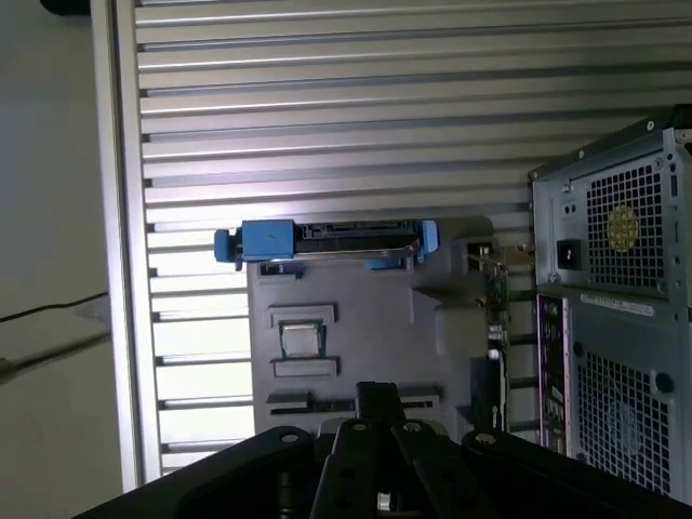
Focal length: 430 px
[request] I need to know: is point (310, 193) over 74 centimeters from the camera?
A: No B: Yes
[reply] A
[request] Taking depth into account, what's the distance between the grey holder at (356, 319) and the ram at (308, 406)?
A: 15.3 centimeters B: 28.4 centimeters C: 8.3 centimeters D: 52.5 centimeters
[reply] C
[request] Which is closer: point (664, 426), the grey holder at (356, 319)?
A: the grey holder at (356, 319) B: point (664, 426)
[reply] B
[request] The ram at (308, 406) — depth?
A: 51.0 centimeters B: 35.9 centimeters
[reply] B
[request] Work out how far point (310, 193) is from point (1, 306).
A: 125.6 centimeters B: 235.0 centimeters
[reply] A
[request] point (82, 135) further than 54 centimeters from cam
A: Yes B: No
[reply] A
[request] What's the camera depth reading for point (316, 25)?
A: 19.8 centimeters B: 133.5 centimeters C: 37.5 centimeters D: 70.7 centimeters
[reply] C
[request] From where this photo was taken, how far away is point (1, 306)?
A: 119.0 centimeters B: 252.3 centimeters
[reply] A
